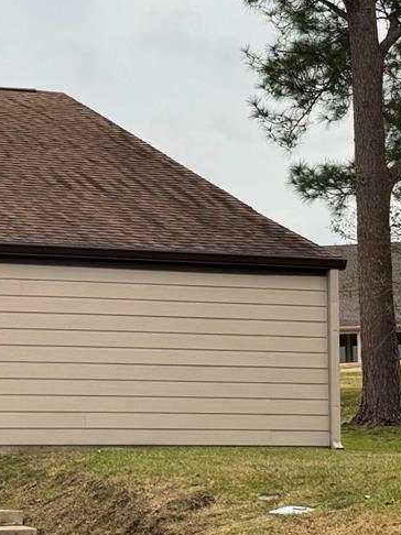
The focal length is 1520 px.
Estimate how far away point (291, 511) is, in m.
12.055
